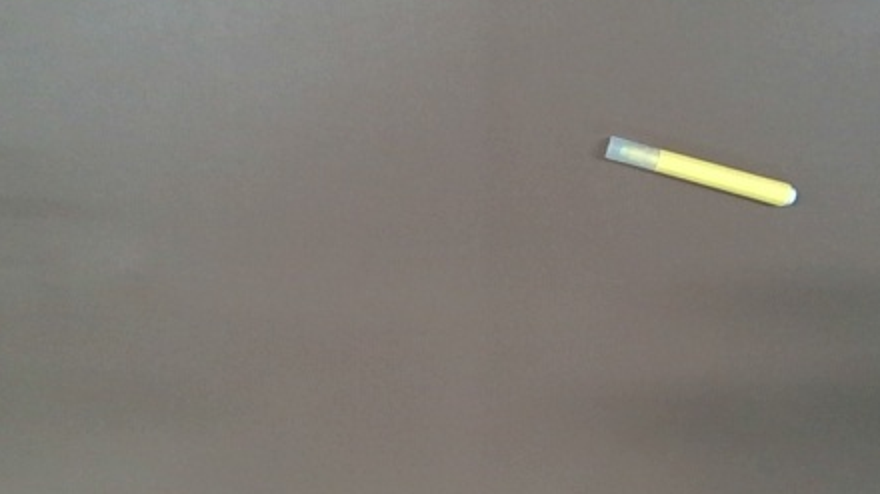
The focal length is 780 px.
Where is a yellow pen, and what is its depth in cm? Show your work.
Pixel: (701, 175)
Endpoints: (607, 147), (794, 198)
Apparent span = √((794 - 607)² + (198 - 147)²) = 194 px
Actual span ≈ 13.5 cm
Distance from the camera = focal length × actual span / apparent span = 780 × 13.5 / 194 = 54.3 cm
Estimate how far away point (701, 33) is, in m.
0.521
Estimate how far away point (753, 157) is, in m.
0.537
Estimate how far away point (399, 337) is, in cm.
59.1
